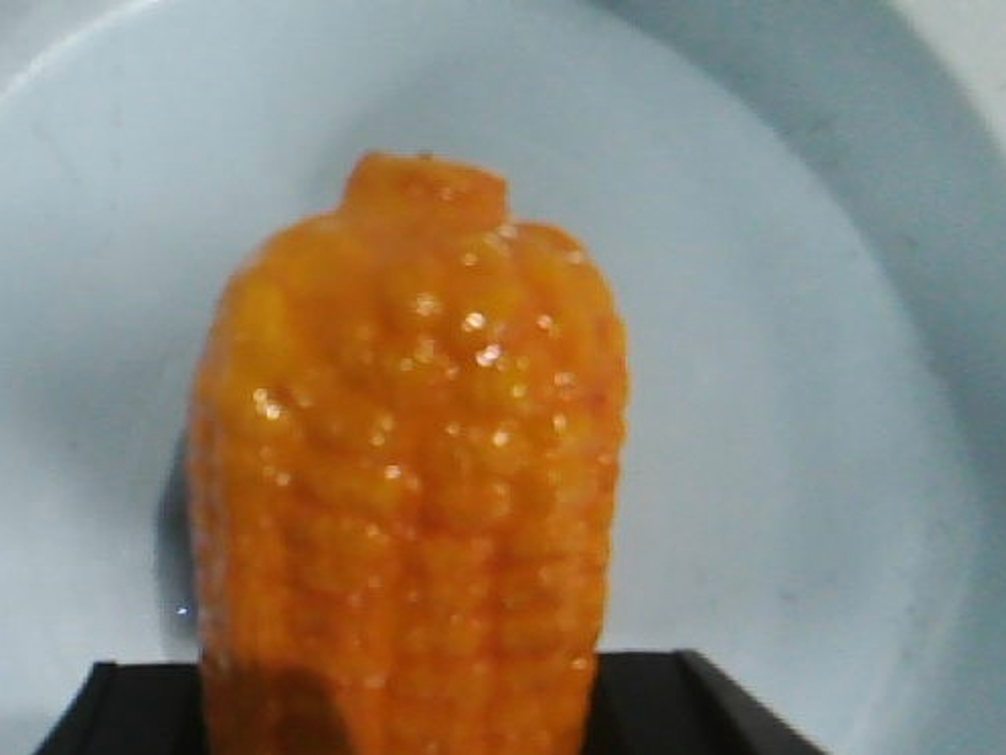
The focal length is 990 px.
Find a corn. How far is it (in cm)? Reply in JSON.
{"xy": [409, 399], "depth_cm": 8.5}
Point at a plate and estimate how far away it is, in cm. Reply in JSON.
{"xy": [5, 207], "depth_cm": 13.6}
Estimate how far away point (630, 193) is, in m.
0.136
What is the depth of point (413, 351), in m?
0.084
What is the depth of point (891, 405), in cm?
14.1
